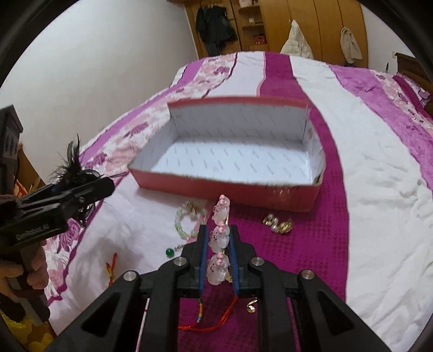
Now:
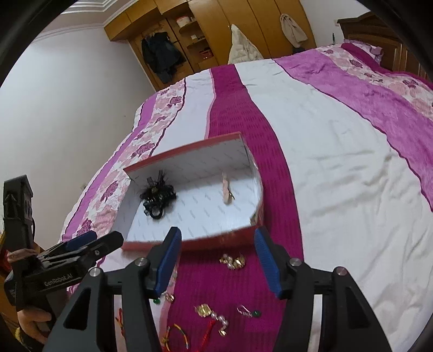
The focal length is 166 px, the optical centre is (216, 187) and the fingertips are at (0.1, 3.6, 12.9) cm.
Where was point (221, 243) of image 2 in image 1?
[273, 198]
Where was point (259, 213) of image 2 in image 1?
[320, 177]
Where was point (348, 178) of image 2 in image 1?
[388, 183]
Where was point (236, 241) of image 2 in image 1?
[288, 201]
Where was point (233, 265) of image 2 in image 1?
[277, 228]
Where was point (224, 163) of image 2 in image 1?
[279, 129]
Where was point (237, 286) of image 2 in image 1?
[280, 251]
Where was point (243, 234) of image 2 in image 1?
[299, 194]
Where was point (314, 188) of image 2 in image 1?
[362, 179]
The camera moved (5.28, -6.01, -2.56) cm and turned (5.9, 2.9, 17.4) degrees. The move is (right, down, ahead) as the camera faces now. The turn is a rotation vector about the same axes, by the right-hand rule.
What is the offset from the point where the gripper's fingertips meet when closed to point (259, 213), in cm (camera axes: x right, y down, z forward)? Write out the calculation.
In image 1: (320, 177)
Lens distortion: too large to triangulate
Estimated depth ≈ 19.8 cm
Right of the camera ≈ 5.3 cm
Down from the camera ≈ 3.2 cm
Offset = (right, down, depth) - fingertips = (5.3, 3.2, 19.8) - (0.1, 3.6, 12.9) = (5.2, -0.4, 6.9) cm
Would the fingertips close on that exact spot? no
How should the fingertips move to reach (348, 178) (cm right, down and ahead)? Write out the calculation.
In image 1: (388, 183)
Lens distortion: too large to triangulate
Estimated depth ≈ 20.7 cm
Right of the camera ≈ 21.3 cm
Down from the camera ≈ -1.6 cm
Offset = (right, down, depth) - fingertips = (21.3, -1.6, 20.7) - (0.1, 3.6, 12.9) = (21.2, -5.2, 7.8) cm
Would the fingertips close on that exact spot? no
